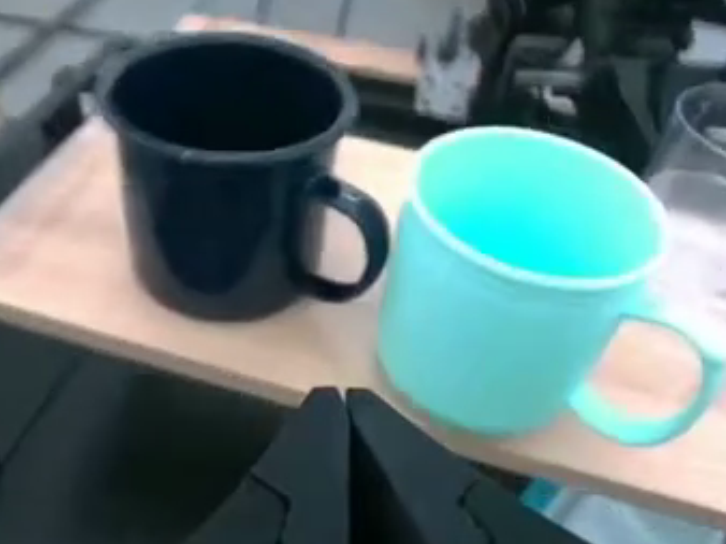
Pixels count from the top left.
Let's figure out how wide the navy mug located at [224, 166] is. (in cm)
8.4 centimeters
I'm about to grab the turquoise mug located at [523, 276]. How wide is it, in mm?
98 millimeters
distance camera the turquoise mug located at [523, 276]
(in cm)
21.2 centimeters
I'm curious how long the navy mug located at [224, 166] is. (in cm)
12.2 centimeters
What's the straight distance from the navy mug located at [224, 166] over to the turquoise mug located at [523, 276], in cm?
10.6 centimeters
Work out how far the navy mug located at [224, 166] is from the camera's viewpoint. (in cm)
24.2 centimeters
